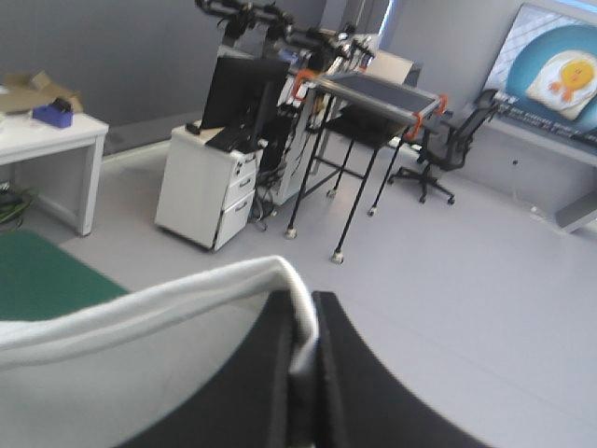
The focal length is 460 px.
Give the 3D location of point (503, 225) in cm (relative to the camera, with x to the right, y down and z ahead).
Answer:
(209.0, 23.4, 471.0)

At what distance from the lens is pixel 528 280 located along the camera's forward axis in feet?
12.098

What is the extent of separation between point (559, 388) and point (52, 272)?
2629 millimetres

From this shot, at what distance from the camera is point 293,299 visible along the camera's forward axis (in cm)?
11.1

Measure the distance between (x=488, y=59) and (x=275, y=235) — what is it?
3237 mm

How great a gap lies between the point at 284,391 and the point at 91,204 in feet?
8.656

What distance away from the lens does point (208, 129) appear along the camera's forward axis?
2439 mm

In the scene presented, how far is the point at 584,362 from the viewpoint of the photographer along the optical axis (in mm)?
2838

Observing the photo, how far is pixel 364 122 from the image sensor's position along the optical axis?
9.999ft

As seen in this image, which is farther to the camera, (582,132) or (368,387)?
(582,132)

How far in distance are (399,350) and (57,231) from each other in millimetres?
1924

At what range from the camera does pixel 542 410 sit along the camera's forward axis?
232.2cm

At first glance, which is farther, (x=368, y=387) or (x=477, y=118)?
(x=477, y=118)

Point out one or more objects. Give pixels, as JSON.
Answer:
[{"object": "white hem", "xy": [187, 299]}]

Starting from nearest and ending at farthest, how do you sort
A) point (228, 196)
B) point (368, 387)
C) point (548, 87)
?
point (368, 387)
point (228, 196)
point (548, 87)

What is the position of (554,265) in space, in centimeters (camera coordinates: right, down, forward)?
(227.5, 55.9, 411.5)

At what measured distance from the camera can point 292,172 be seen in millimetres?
3467

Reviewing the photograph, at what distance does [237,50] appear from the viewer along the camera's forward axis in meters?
2.723
